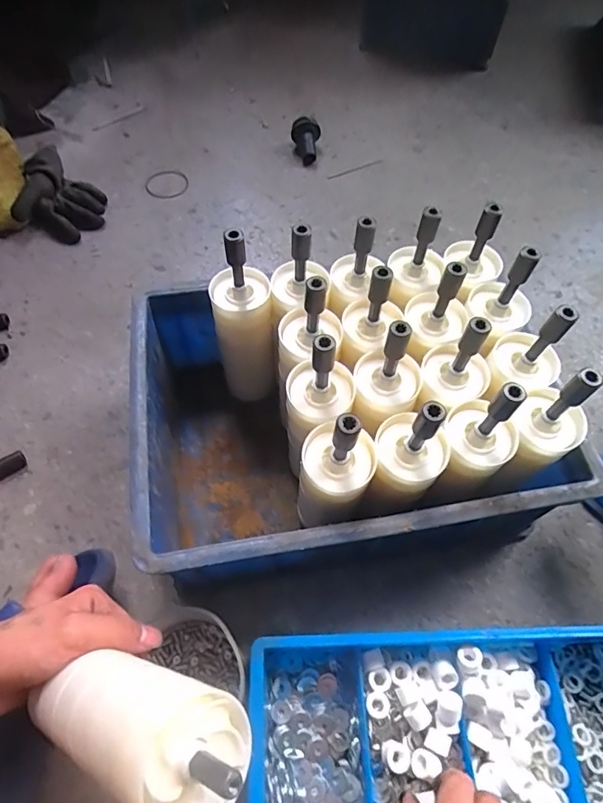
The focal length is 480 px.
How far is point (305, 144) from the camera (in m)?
0.827
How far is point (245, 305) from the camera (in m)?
0.492
